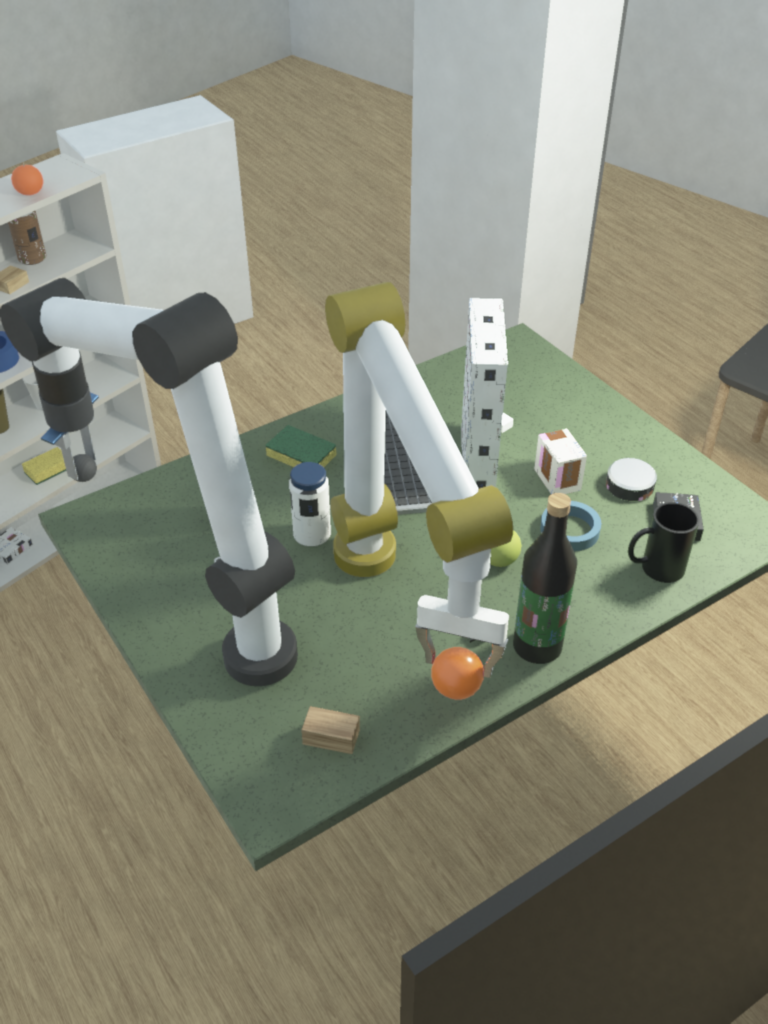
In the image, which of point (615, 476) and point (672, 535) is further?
point (615, 476)

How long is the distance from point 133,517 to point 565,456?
75.4 cm

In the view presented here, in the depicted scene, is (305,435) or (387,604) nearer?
(387,604)

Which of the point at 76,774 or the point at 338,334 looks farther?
the point at 76,774

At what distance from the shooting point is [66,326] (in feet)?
4.53

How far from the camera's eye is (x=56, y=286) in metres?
1.45

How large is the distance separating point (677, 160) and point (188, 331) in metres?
3.67

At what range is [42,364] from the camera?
149.4 centimetres

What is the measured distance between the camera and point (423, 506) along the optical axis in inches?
72.45

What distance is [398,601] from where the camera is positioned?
169.9 centimetres

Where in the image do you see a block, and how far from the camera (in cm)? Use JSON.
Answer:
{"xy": [330, 730], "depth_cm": 147.6}

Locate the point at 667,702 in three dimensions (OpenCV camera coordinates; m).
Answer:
(0.671, 0.451, 2.515)

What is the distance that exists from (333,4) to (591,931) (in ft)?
16.43

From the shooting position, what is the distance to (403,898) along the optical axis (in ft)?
7.09

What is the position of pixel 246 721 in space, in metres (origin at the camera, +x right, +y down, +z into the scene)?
(-0.198, 0.302, 1.530)

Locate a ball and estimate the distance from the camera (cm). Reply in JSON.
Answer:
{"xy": [84, 467], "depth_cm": 168.6}

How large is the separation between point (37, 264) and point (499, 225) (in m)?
1.10

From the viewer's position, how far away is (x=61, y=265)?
8.182ft

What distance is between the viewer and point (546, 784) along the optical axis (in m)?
2.35
